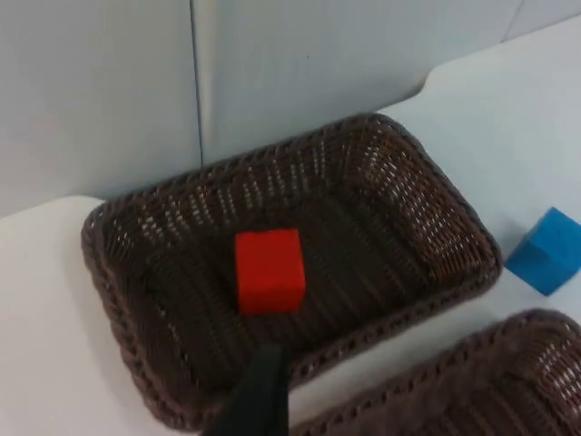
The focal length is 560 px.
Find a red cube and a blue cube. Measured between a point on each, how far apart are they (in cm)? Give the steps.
Red cube: at (269, 256), depth ≈ 41.7 cm
Blue cube: at (546, 259), depth ≈ 47.7 cm
Offset across the image ≈ 23.3 cm
Depth offset = 47.7 - 41.7 = 6.0 cm
Total distance = sqrt(offset across the image^2 + depth offset^2) = sqrt(23.3^2 + 6.0^2) = 24.1 cm
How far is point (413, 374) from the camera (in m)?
0.390
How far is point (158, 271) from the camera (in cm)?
46.0
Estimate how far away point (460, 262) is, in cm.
45.9
